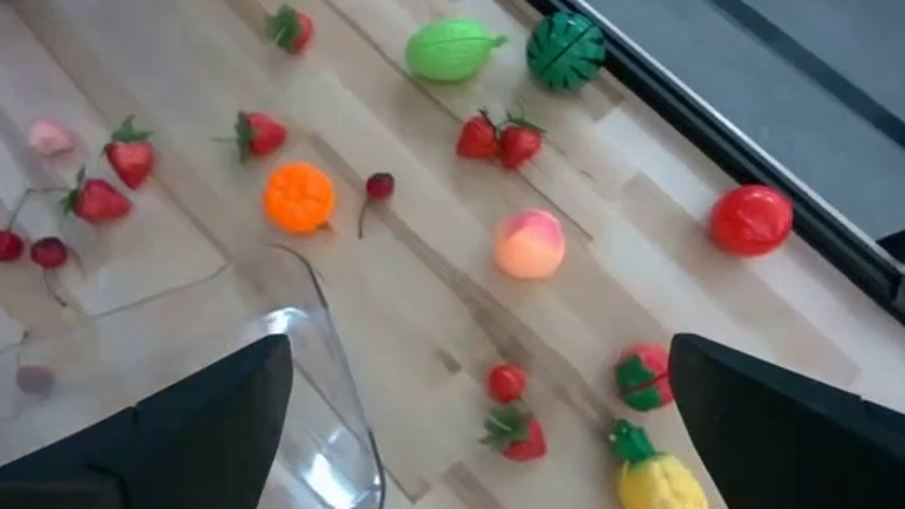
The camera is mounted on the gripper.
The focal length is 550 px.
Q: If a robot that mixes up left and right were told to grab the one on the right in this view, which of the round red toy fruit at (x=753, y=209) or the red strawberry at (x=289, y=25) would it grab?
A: the red strawberry
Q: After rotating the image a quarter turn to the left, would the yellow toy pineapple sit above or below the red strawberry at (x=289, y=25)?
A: above
